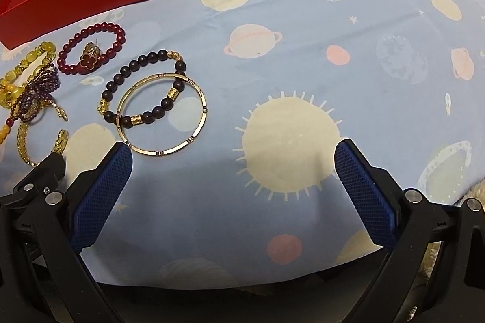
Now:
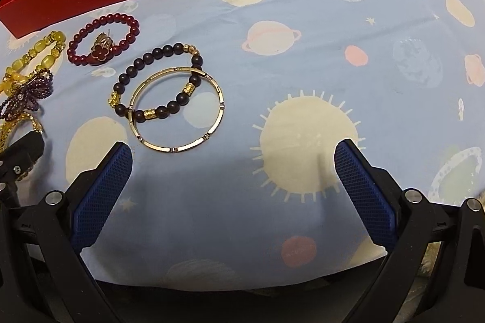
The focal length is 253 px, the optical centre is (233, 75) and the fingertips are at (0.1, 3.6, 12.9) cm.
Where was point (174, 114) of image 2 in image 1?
[159, 119]
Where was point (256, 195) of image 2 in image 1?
[241, 195]
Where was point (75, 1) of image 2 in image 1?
[64, 11]
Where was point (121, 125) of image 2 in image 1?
[110, 131]
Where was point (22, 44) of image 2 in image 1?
[14, 55]
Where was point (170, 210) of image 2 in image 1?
[159, 211]
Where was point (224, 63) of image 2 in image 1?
[207, 67]
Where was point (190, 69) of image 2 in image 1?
[173, 75]
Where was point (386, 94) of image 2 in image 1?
[369, 92]
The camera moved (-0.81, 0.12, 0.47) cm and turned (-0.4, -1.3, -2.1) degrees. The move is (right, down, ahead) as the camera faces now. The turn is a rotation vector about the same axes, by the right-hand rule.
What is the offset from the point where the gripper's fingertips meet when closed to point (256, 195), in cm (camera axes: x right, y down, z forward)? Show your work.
Same point in image 1: (241, 195)
Lens distortion: too large to triangulate
Depth: about 12.8 cm
Right of the camera: about 1.3 cm
Down from the camera: about 6.7 cm
From the fingertips = (right, down, depth) - fingertips = (1.3, 6.7, 12.8) - (0.1, 3.6, 12.9) = (1.2, 3.1, -0.1) cm
Between the fingers? no
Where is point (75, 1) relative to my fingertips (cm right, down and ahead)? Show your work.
Same point in image 1: (64, 11)
Lens distortion: too large to triangulate
Depth: about 20.0 cm
Right of the camera: about -15.2 cm
Down from the camera: about -7.2 cm
From the fingertips = (right, down, depth) - fingertips = (-15.2, -7.2, 20.0) - (0.1, 3.6, 12.9) = (-15.3, -10.8, 7.1) cm
Between the fingers? no
